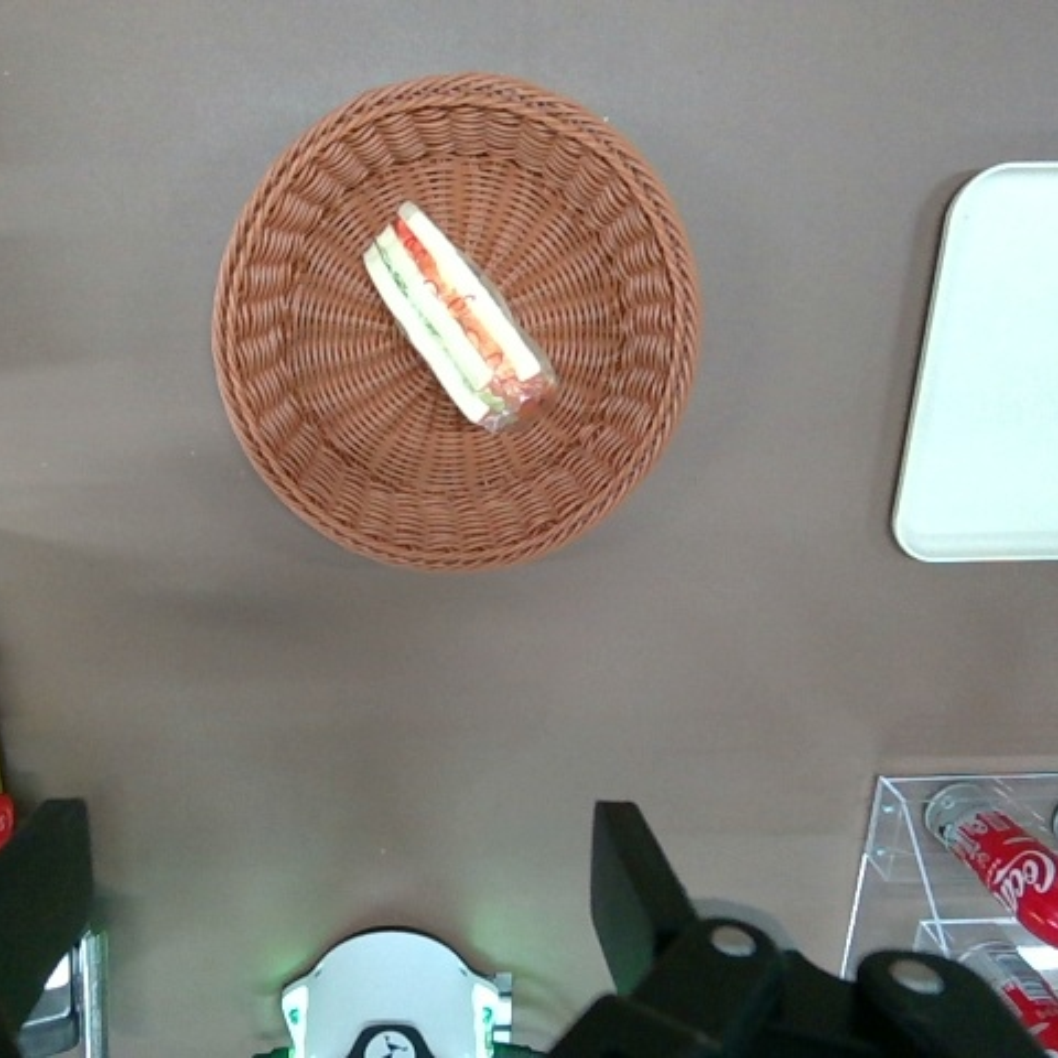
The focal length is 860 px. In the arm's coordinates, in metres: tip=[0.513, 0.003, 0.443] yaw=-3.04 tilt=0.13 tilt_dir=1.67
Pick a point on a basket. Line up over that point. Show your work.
Basket: at (349, 428)
Going straight down, the gripper lands at: (389, 430)
Offset right in the image ≈ -0.027 m
Offset up in the image ≈ 0.002 m
Image right, in the arm's axes = (cos(yaw), sin(yaw)) = (cos(-3.04), sin(-3.04)) = (-0.995, -0.101)
Image up, in the arm's axes = (-sin(yaw), cos(yaw)) = (0.101, -0.995)
Move = offset right * image right + offset up * image up = -0.027 * (-0.995, -0.101) + 0.002 * (0.101, -0.995) = (0.027, 0.001) m
New position = tip + move = (0.513, 0.003) + (0.027, 0.001) = (0.540, 0.004) m
Distance to move = sqrt(0.027^2 + 0.001^2) = 0.027 m
Lined up to begin with (within 0.02 m)? 0.027 >= 0.02, so no
